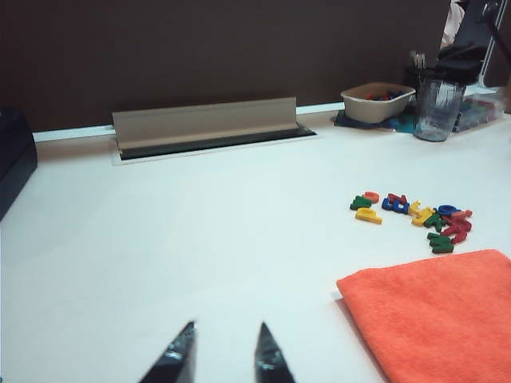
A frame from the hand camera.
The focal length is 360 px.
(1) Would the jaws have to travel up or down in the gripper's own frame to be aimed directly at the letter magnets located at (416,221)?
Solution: down
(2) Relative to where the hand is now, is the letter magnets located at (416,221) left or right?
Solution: right
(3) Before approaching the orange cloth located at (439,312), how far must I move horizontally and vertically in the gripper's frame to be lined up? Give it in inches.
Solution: 6.1 to the right; 6.0 down
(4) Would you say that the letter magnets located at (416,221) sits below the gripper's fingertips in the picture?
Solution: no
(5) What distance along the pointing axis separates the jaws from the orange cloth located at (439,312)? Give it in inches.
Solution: 6.0
